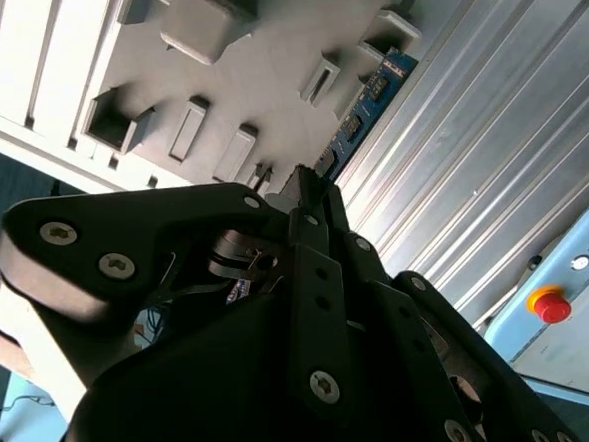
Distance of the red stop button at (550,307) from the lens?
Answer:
roughly 379 mm
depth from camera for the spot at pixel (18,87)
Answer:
roughly 336 mm
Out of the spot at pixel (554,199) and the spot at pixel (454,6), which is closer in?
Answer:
the spot at pixel (454,6)
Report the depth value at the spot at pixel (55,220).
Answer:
roughly 78 mm
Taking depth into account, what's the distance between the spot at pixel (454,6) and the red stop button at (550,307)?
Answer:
roughly 285 mm
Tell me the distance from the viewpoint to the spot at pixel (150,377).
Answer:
roughly 61 mm
